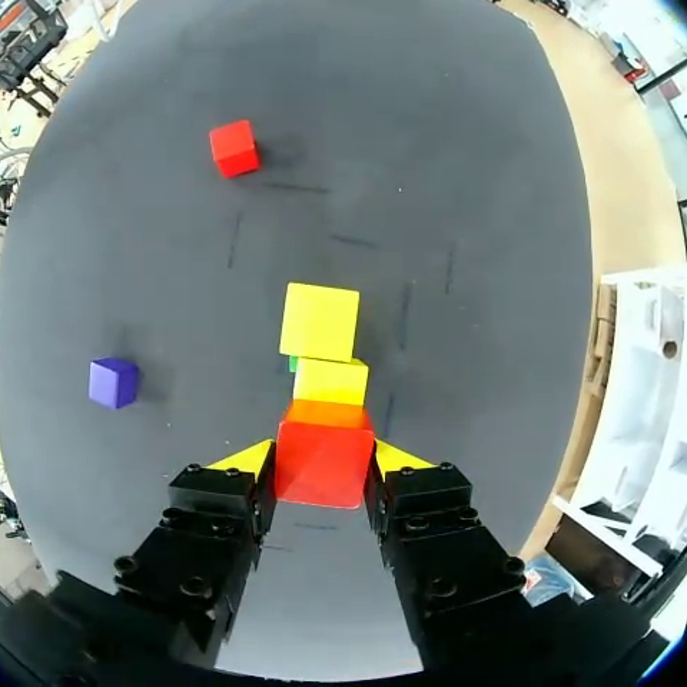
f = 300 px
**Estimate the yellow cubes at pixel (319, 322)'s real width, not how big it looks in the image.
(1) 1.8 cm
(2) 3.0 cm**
(2) 3.0 cm

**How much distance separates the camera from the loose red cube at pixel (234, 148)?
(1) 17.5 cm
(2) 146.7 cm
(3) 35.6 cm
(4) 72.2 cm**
(1) 17.5 cm

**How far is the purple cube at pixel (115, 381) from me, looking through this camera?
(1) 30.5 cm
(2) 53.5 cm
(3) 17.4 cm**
(3) 17.4 cm

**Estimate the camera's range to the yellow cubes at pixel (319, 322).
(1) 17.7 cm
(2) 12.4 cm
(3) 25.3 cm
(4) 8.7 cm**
(2) 12.4 cm

